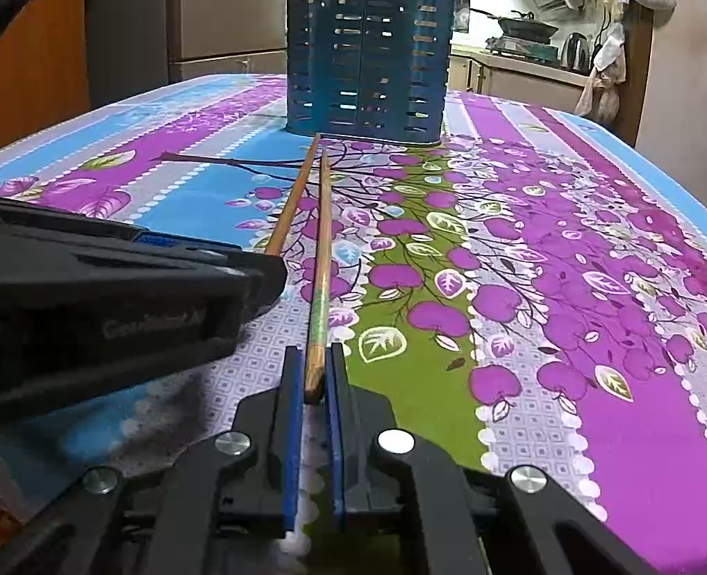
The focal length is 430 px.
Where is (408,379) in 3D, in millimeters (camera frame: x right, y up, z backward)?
(18, -30, -137)

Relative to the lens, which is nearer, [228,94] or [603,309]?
[603,309]

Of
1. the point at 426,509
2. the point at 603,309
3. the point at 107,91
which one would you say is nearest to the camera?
the point at 426,509

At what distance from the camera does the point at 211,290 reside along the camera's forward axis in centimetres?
7.8

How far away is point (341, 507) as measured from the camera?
7.0 cm

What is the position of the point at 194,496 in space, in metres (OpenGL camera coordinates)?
(-0.026, -0.036, -0.063)

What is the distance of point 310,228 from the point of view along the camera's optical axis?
219 millimetres

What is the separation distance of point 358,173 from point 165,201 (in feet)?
0.436

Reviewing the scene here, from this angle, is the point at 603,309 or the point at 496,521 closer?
the point at 496,521

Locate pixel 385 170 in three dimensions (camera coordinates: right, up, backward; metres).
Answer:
(0.024, 0.084, -0.302)

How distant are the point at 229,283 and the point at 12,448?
9.3 centimetres

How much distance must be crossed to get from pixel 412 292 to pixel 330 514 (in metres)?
0.104

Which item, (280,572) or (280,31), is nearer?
(280,572)

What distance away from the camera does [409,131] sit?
0.357 metres

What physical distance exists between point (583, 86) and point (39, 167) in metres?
1.850

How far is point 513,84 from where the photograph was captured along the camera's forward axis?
59.90 inches

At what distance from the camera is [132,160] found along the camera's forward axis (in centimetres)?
30.3

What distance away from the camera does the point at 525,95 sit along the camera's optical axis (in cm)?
153.5

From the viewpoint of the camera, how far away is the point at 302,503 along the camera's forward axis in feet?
0.318

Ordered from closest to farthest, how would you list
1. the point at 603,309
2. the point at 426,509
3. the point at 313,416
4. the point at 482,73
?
1. the point at 426,509
2. the point at 313,416
3. the point at 603,309
4. the point at 482,73

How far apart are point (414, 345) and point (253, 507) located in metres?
0.095

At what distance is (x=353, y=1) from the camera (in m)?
0.296

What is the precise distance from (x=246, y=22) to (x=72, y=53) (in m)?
0.513
